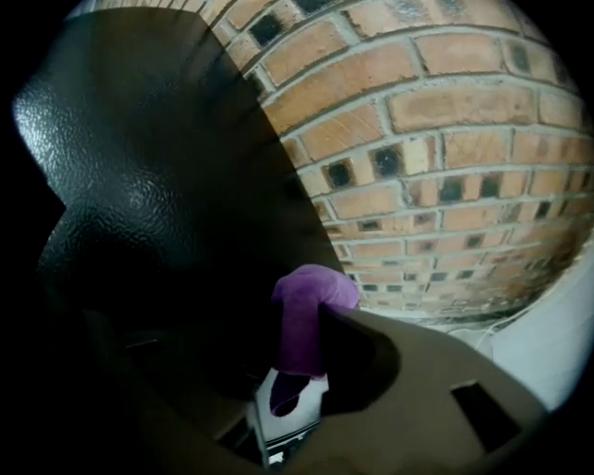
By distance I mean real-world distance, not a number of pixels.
What is the Euclidean distance between the point at (x=410, y=156) and the point at (x=315, y=118)? Roughly is fine.
Answer: 5 inches.
How distant is the point at (x=363, y=223) from the point at (x=415, y=305)? Roughly is fine.
Answer: 17 inches.
What's the camera's distance to the point at (x=330, y=131)? Roughly is fine.
Answer: 6 inches.
What distance is the point at (x=410, y=156) from the camera at? Roughly is fine.
Answer: 6 inches.
What's the depth of the point at (x=315, y=118) in this frame? Roughly is fine.
Answer: 6 inches.
Of the point at (x=363, y=223) and the point at (x=415, y=305), which has the smaller depth?
Answer: The point at (x=363, y=223).
How far apart, point to point, are the point at (x=380, y=126) and the point at (x=292, y=169)? Roughly is fine.
Answer: 5 inches.
